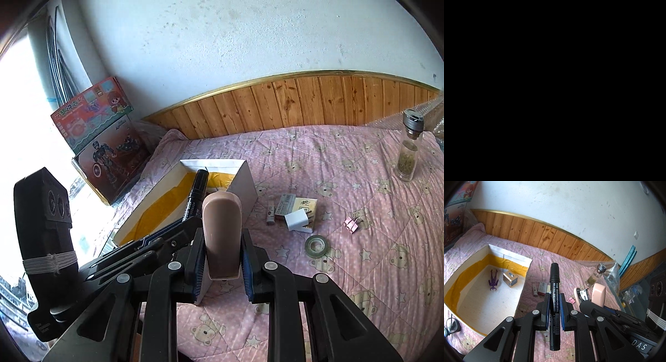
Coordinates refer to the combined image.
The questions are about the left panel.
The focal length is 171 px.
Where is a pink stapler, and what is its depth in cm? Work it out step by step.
Pixel: (221, 231)
Endpoints: (204, 236), (241, 235)
Apparent size = √((241 - 204)² + (236 - 235)²) = 37 px
Real size ≈ 2.2 cm
Distance = focal length · real size / apparent size = 171 · 2.2 / 37 = 10.2 cm
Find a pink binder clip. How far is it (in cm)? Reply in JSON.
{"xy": [351, 224], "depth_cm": 26.9}
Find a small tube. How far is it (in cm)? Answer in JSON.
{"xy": [271, 213], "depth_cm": 38.0}
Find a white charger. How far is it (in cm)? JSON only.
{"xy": [297, 220], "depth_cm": 30.1}
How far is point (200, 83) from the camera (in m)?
0.665
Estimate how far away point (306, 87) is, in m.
0.498
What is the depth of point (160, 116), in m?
0.883
